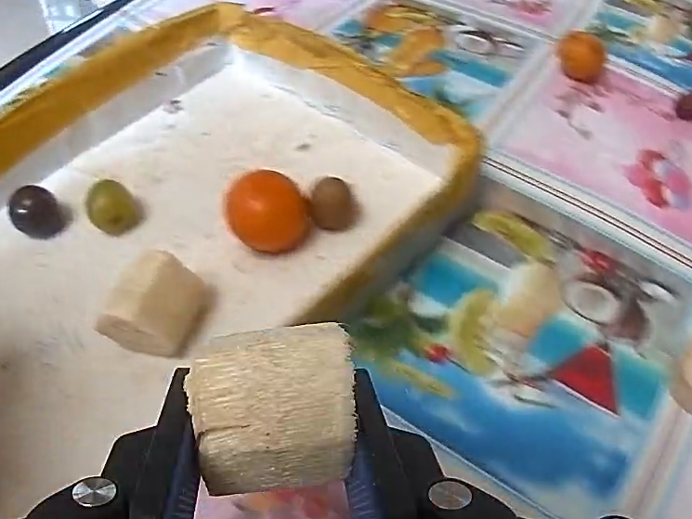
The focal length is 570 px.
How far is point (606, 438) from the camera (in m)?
0.172
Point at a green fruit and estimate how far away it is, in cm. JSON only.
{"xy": [110, 206], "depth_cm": 25.7}
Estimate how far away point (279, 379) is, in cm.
9.9
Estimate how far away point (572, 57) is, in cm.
29.8
